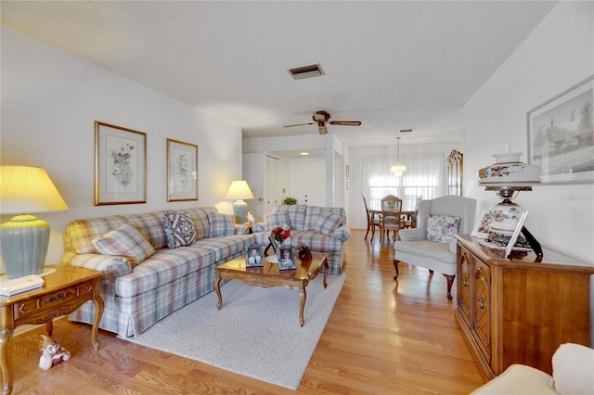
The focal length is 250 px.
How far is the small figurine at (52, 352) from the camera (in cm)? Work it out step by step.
Edge pixels: (45, 335), (45, 370)
Actual size ≈ 24.3 cm
Size in the image = 370 - 335 = 35 px
Distance = focal length · actual size / size in the image = 250 · 24.3 / 35 = 173.6 cm
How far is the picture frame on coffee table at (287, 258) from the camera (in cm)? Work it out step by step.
Edge pixels: (287, 246), (287, 270)
Actual size ≈ 23.0 cm
Size in the image = 270 - 246 = 24 px
Distance = focal length · actual size / size in the image = 250 · 23.0 / 24 = 239.6 cm
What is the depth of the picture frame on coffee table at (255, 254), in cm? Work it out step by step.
Edge pixels: (254, 244), (254, 267)
Actual size ≈ 22.8 cm
Size in the image = 267 - 244 = 23 px
Distance = focal length · actual size / size in the image = 250 · 22.8 / 23 = 247.8 cm
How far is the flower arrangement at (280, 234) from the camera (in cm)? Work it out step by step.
Edge pixels: (270, 234), (290, 234)
Actual size ≈ 20.6 cm
Size in the image = 290 - 270 = 20 px
Distance = focal length · actual size / size in the image = 250 · 20.6 / 20 = 257.5 cm
